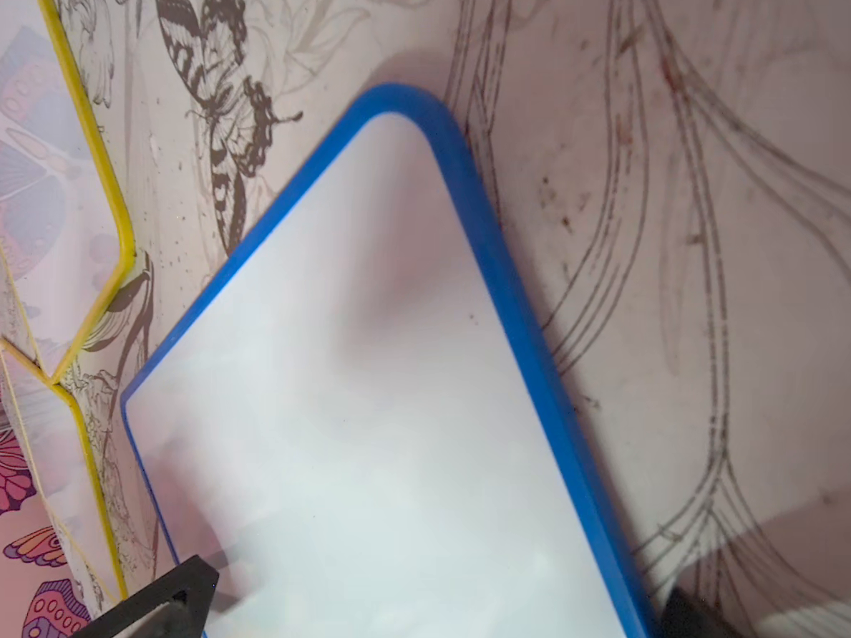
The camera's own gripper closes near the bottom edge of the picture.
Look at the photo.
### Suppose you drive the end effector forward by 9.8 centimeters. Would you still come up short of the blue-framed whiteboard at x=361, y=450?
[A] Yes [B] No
B

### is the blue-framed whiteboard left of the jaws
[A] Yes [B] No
A

